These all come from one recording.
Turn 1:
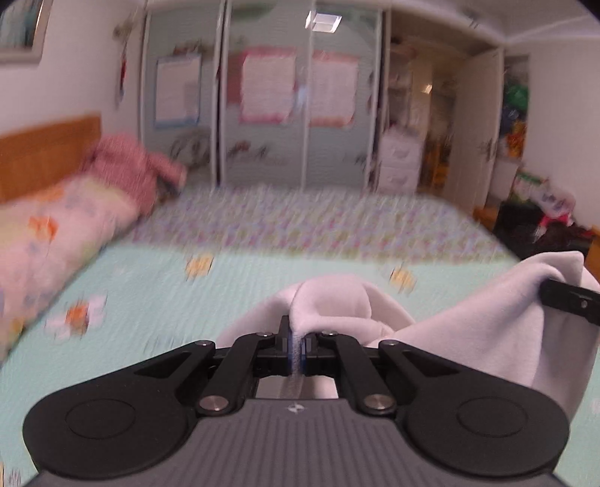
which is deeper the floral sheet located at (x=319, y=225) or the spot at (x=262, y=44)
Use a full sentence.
Between the floral sheet located at (x=319, y=225) and the spot at (x=262, y=44), the greater distance from the camera belongs to the spot at (x=262, y=44).
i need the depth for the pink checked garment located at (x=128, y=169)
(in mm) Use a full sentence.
Relative to the camera, the pink checked garment located at (x=128, y=169) sits at a depth of 968mm.
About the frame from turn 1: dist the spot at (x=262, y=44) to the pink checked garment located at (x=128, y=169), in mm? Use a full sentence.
The straight-line distance between the spot at (x=262, y=44) and the pink checked garment located at (x=128, y=169) is 1523mm.
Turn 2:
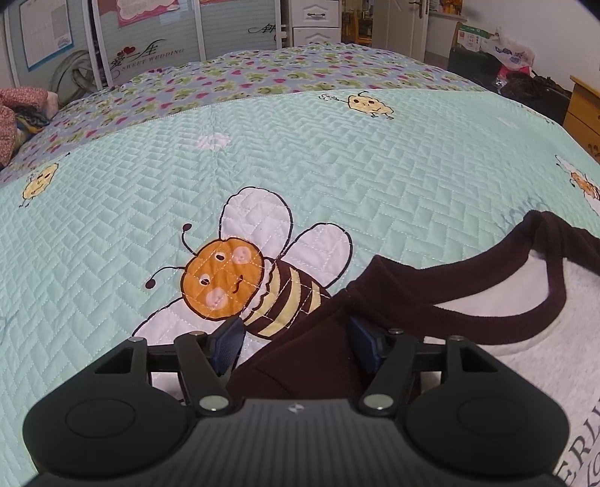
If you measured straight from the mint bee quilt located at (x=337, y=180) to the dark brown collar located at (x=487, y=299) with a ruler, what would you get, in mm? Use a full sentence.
distance from the mint bee quilt located at (x=337, y=180) to the dark brown collar located at (x=487, y=299) is roughly 161mm
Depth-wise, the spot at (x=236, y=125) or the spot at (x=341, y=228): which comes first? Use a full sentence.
Of the spot at (x=236, y=125) and the spot at (x=341, y=228), the shallower in depth is the spot at (x=341, y=228).
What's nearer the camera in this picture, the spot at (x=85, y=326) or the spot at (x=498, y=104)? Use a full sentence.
The spot at (x=85, y=326) and the spot at (x=498, y=104) differ in depth, and the closer of them is the spot at (x=85, y=326).
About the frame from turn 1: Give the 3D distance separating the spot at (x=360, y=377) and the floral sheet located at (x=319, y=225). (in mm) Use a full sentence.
The distance from the spot at (x=360, y=377) to the floral sheet located at (x=319, y=225) is 987mm.
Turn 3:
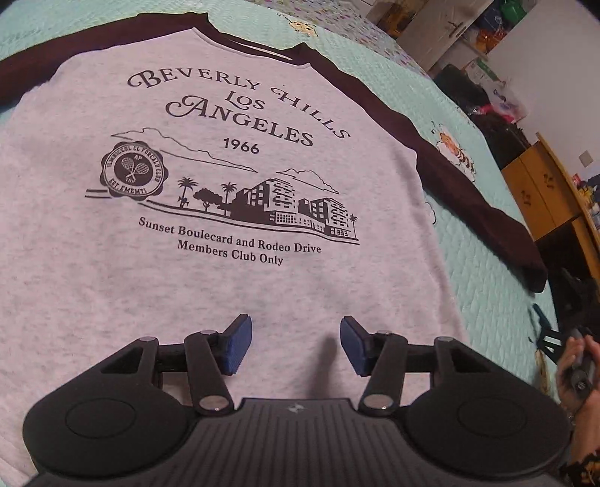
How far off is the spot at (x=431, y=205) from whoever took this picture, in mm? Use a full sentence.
From the viewpoint of this photo, the spot at (x=431, y=205) is 310mm away.
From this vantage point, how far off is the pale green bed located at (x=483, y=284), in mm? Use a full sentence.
Seen from the camera, the pale green bed located at (x=483, y=284) lies at a depth of 291mm.
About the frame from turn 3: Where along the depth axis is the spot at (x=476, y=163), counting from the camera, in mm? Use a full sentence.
From where the picture was taken, the spot at (x=476, y=163) is about 513mm away.
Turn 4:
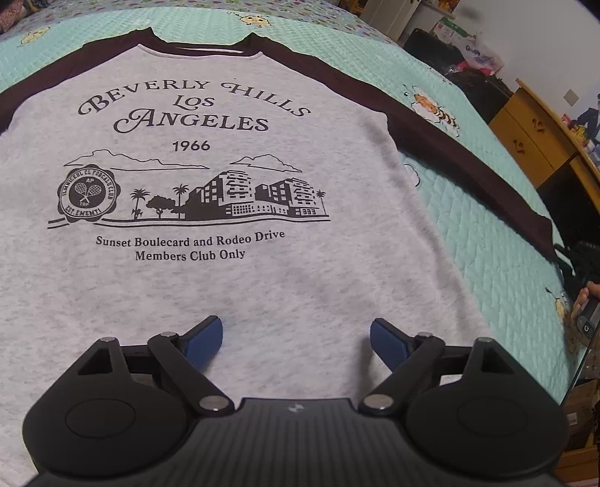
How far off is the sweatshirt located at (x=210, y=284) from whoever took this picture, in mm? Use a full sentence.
Measured from the camera, the sweatshirt located at (x=210, y=284) is 145mm away.
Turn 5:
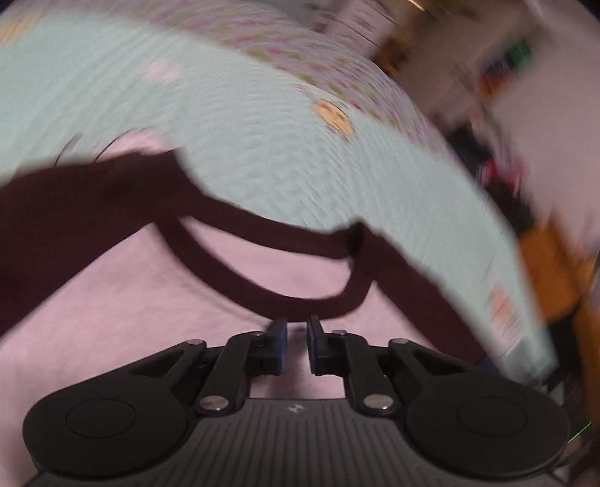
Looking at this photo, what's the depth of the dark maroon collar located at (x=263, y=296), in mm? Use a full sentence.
The z-distance from the camera to the dark maroon collar located at (x=263, y=296) is 157mm.
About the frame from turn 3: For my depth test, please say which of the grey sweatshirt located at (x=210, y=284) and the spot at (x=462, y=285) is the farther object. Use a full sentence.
Between the spot at (x=462, y=285) and the grey sweatshirt located at (x=210, y=284), the one that lies farther from the camera is the spot at (x=462, y=285).
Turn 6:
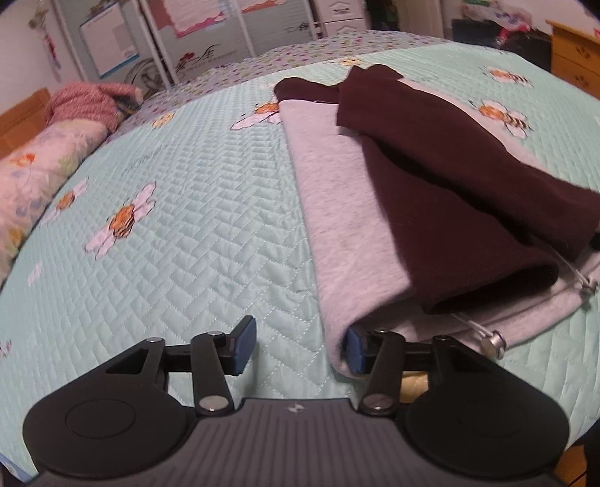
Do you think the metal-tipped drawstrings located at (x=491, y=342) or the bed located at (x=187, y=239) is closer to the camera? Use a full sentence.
Comparing how far the metal-tipped drawstrings located at (x=491, y=342) and the bed located at (x=187, y=239) are from the camera, the nearer is the metal-tipped drawstrings.
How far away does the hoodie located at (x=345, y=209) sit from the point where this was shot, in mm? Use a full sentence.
Seen from the camera, the hoodie located at (x=345, y=209) lies at a depth of 198mm.
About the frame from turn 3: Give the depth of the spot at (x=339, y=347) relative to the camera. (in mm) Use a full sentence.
Relative to the camera, the spot at (x=339, y=347) sits at a depth of 162mm.
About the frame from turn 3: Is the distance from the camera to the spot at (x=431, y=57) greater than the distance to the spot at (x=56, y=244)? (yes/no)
Yes.
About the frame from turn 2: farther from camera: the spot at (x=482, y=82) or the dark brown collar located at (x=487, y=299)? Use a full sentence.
Between the spot at (x=482, y=82) and the dark brown collar located at (x=487, y=299), the greater distance from the camera belongs to the spot at (x=482, y=82).
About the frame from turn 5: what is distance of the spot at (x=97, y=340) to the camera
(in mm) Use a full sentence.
Looking through the camera, the spot at (x=97, y=340) is about 99mm away.
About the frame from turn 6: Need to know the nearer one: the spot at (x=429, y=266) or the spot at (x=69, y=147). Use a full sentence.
Of the two, the spot at (x=429, y=266) and the spot at (x=69, y=147), the one nearest the camera is the spot at (x=429, y=266).
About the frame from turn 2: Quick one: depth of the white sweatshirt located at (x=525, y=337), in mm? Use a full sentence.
Judging by eye, the white sweatshirt located at (x=525, y=337) is 124mm from the camera.
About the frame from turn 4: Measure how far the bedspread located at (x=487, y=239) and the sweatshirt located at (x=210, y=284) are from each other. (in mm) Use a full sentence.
As the crow flies, the bedspread located at (x=487, y=239) to the sweatshirt located at (x=210, y=284) is 299mm.
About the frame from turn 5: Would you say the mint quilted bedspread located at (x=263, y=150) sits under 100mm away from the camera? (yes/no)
No.
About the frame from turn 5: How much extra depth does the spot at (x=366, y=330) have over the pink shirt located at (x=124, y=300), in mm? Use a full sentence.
The distance from the camera to the spot at (x=366, y=330) exceeds that to the pink shirt located at (x=124, y=300) by 73mm.
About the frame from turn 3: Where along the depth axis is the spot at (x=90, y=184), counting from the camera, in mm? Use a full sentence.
The spot at (x=90, y=184) lies at roughly 134mm from the camera.
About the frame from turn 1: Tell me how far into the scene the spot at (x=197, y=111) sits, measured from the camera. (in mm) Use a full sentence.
The camera is separated from the spot at (x=197, y=111) by 1929mm.
